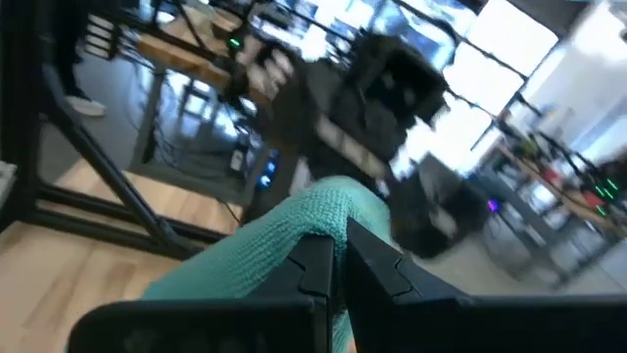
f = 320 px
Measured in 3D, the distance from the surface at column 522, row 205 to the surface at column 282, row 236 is 143.1 inches.
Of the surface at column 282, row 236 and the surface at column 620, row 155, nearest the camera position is the surface at column 282, row 236.
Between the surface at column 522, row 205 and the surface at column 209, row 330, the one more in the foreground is the surface at column 209, row 330.
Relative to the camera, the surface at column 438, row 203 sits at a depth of 8.1 inches.
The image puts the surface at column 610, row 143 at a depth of 133.3 inches.
